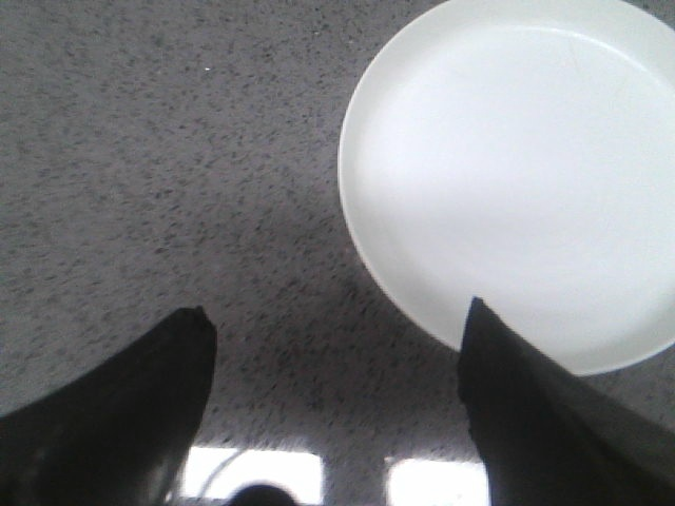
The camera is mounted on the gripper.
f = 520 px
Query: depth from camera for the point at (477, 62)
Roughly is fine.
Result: Approx. 11 in
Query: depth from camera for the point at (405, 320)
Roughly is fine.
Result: Approx. 9 in
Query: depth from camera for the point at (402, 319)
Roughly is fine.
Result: Approx. 9 in
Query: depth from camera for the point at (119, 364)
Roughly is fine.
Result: Approx. 3 in
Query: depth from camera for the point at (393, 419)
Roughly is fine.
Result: Approx. 9 in
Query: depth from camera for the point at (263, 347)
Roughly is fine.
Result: Approx. 9 in
